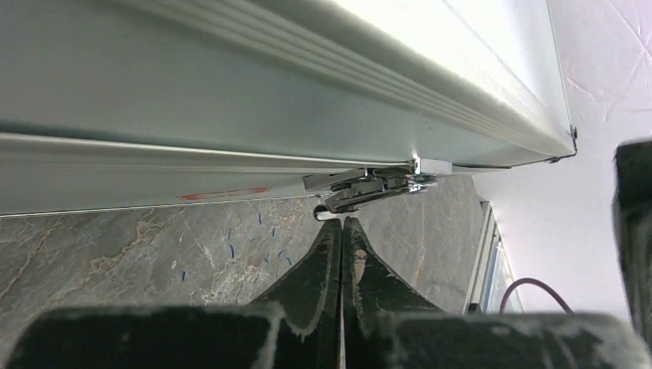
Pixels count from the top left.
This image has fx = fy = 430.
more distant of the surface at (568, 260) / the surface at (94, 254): surface at (568, 260)
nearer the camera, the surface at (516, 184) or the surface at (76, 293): surface at (76, 293)
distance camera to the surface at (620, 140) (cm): 55.5
